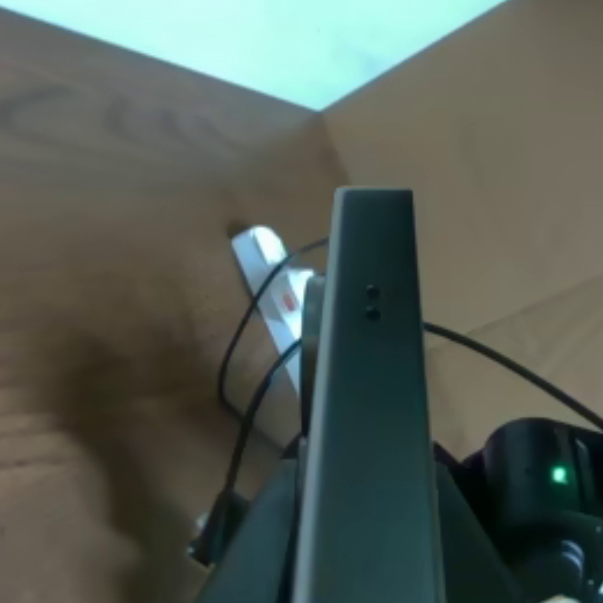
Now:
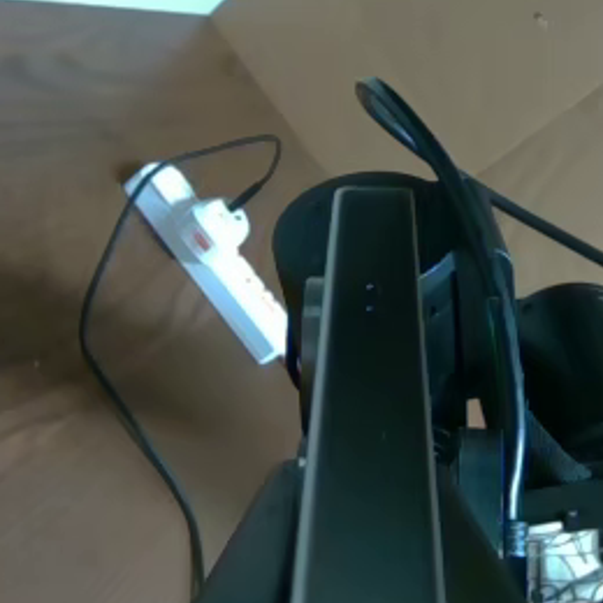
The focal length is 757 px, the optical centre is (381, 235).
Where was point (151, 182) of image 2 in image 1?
[256, 241]
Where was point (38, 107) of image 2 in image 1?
[178, 157]
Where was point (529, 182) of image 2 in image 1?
[581, 321]
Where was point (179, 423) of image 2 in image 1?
[239, 457]
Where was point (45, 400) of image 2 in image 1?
[142, 404]
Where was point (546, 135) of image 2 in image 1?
out of view
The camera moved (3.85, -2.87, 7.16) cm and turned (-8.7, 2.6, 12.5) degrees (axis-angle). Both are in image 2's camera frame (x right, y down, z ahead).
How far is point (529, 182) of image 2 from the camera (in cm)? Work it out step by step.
In image 1: (581, 321)
Lens distortion: small
Without the rotation = (581, 321) rotated by (8.7, -2.6, -12.5) degrees = (546, 165)
Disparity in x = 546 - 529 = 17 px
Pixels from centre = 546 - 381 = 165 px
Depth = (focal length * move right - pixels from centre * move ahead) / disparity = (757 * 3.85 - 165 * 7.16) / 17 = (2914.45 - 1181.4) / 17 = 1733.05 / 17 = 101.9 cm
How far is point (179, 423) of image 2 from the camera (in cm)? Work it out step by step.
In image 1: (239, 457)
Lens distortion: small
Without the rotation = (239, 457) rotated by (8.7, -2.6, -12.5) degrees = (247, 367)
Disparity in x = 247 - 179 = 68 px
Pixels from centre = 247 - 381 = -134 px
Depth = (focal length * move right - pixels from centre * move ahead) / disparity = (757 * 3.85 - (-134) * 7.16) / 68 = (2914.45 - (-959.44)) / 68 = 3873.89 / 68 = 57.0 cm
